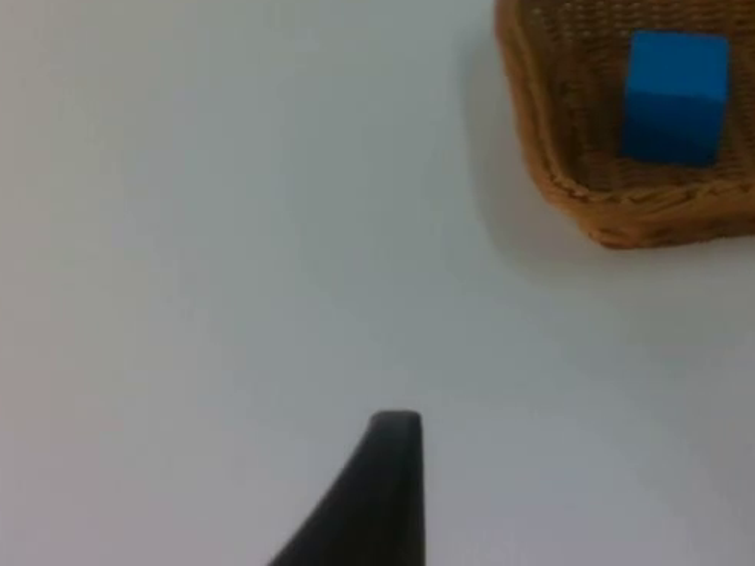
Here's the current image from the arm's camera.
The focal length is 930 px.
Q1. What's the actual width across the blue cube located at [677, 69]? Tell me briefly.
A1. The blue cube located at [677, 69] is roughly 1.9 in across.

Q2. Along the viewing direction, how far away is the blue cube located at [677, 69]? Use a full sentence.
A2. The picture puts the blue cube located at [677, 69] at a depth of 19.1 in.

